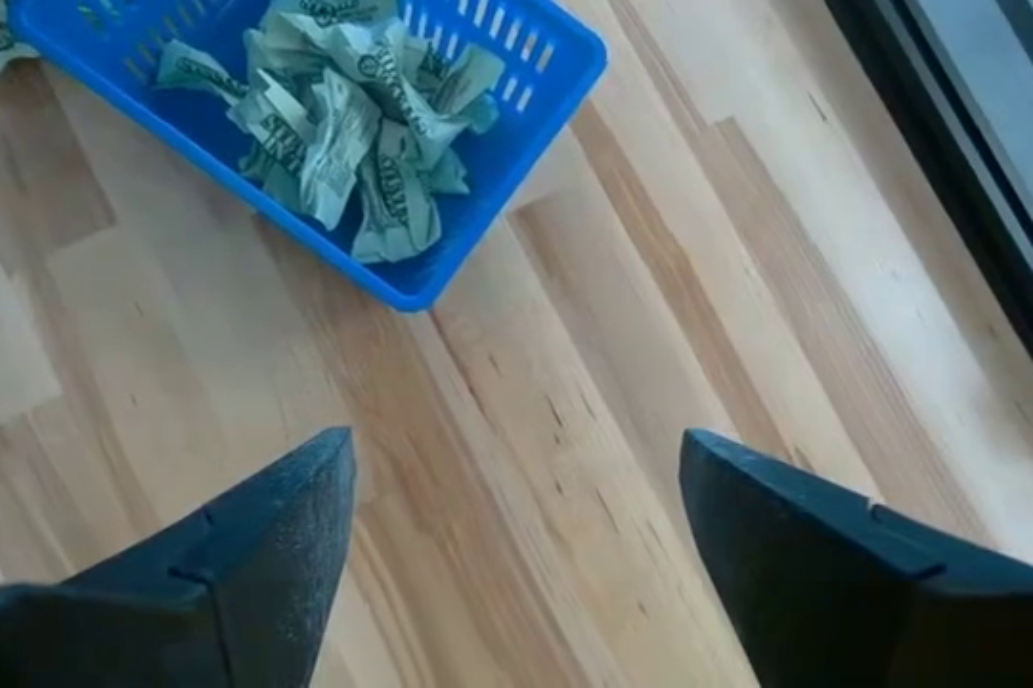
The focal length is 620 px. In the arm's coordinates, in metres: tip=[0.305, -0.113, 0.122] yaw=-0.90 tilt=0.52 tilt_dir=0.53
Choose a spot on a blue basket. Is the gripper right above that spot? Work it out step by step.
Blue basket: at (102, 44)
Going straight down, the gripper lands at: (466, 446)
Offset right in the picture ≈ -0.129 m
Offset up in the picture ≈ 0.134 m
Picture right, in the arm's axes = (cos(yaw), sin(yaw)) = (cos(-0.90), sin(-0.90)) = (0.622, -0.783)
Picture up, in the arm's axes = (-sin(yaw), cos(yaw)) = (0.783, 0.622)
Move = offset right × picture right + offset up × picture up = -0.129 × (0.622, -0.783) + 0.134 × (0.783, 0.622) = (0.025, 0.184) m
Target = tip + move = (0.305, -0.113) + (0.025, 0.184) = (0.330, 0.071) m
Distance to move = √(0.025² + 0.184²) = 0.186 m
Lined up (within 0.02 m)? 0.186 ≥ 0.02, so no
